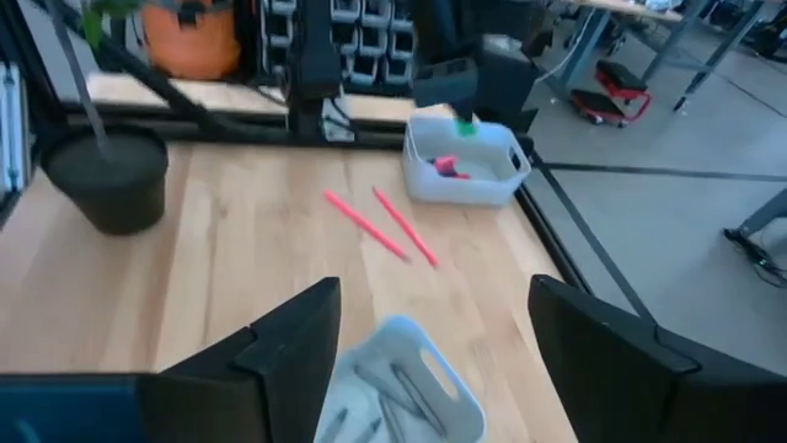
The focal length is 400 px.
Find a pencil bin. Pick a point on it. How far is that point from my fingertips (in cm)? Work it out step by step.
Where the fingertips would meet: pixel (433, 290), depth ≈ 10.9 cm
Pencil bin: pixel (487, 151), depth ≈ 74.3 cm
Ahead = object depth − fingertip depth = 74.3 − 10.9 = 63.4 cm
Right of the fingertips ≈ 16.3 cm
Down from the fingertips ≈ -15.1 cm
Distance = √(ahead² + right² + down²) = √(63.4² + 16.3² + (-15.1)²) = 67.2 cm
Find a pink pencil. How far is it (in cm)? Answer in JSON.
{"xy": [332, 197], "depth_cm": 60.9}
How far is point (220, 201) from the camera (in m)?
0.558
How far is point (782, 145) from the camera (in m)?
3.491
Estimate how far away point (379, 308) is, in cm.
49.5
